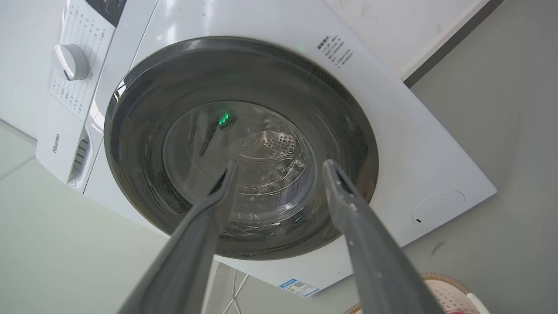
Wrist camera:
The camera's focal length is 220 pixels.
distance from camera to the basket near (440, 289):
0.376 m
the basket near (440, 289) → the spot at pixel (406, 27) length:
0.844 m
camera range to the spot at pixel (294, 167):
0.477 m
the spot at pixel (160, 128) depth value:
0.384 m
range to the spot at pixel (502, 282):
0.384 m
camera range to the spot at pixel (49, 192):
0.994 m
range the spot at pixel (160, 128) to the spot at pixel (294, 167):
0.274 m
